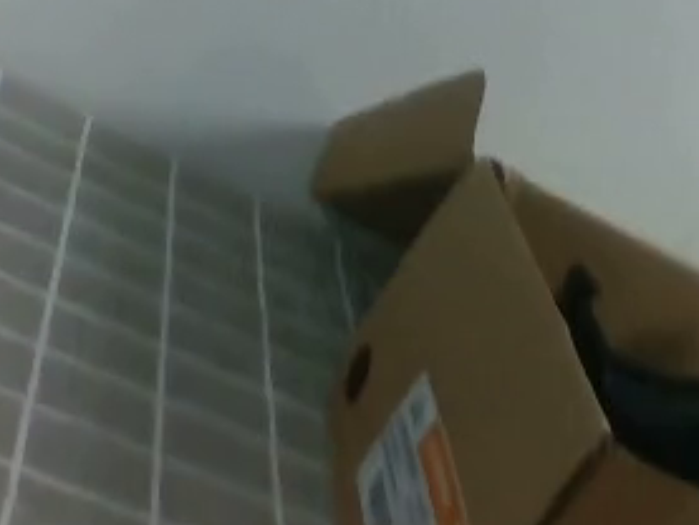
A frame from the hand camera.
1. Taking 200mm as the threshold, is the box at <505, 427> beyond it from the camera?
Yes
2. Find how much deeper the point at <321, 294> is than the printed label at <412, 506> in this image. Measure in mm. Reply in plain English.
Compared with the printed label at <412, 506>, the point at <321, 294> is farther from the lens by 230mm.
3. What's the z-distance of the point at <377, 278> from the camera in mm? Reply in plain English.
The camera's distance to the point at <377, 278> comes out to 781mm.
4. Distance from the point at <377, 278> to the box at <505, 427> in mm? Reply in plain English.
The direct distance between the box at <505, 427> and the point at <377, 278> works out to 325mm.
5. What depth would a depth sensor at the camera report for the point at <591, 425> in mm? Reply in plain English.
From where the picture was taken, the point at <591, 425> is about 414mm away.
